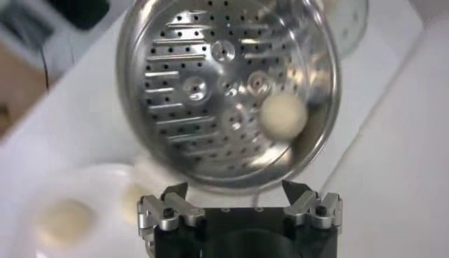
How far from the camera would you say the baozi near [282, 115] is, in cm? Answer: 34.6 cm or so.
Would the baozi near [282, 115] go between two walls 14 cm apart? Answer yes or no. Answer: yes
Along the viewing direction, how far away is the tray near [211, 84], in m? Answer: Maybe 0.352 m.
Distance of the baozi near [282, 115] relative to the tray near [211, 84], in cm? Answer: Roughly 11.7 cm.
